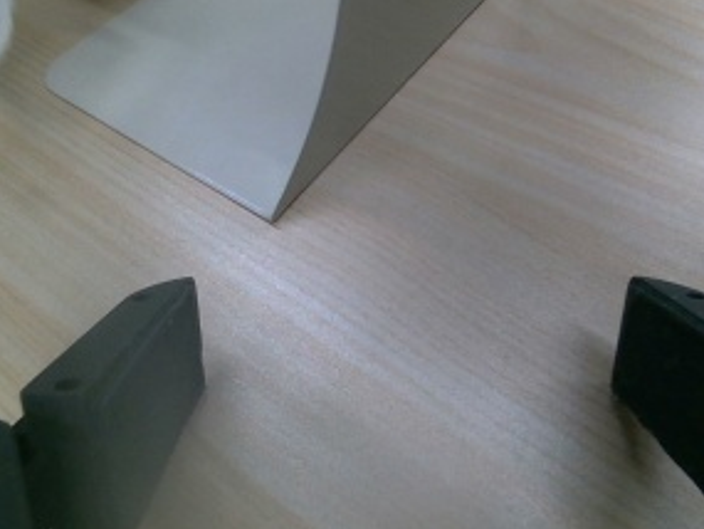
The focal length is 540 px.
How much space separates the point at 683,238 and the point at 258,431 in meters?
0.10

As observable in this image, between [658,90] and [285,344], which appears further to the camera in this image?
[658,90]

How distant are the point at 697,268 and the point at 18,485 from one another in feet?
0.41

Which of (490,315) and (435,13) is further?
(435,13)

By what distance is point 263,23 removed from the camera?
15.7cm

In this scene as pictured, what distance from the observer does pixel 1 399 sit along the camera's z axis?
10.4 cm

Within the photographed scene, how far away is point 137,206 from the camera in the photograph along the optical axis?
0.13 metres

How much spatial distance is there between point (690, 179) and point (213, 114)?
0.12 meters

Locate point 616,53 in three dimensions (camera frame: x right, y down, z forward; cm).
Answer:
(7.4, -5.9, 14.9)

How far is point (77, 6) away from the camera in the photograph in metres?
0.16

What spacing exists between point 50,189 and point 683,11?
0.18 metres

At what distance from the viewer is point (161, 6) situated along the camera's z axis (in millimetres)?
163

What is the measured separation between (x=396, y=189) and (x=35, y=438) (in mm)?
91

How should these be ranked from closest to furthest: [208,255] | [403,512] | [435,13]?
[403,512] < [208,255] < [435,13]

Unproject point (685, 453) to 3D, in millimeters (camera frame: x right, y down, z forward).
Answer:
(48, 27, 75)

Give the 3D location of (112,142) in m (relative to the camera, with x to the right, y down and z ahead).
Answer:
(-0.060, -0.031, 0.136)

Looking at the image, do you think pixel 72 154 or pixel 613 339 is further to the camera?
pixel 72 154

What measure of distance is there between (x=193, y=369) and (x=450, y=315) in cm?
5.2

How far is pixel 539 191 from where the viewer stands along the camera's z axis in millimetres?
126

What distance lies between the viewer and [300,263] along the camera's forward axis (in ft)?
0.39

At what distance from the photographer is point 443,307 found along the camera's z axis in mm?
111

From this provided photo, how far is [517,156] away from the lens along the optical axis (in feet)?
0.43

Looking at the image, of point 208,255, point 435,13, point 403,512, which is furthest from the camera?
point 435,13
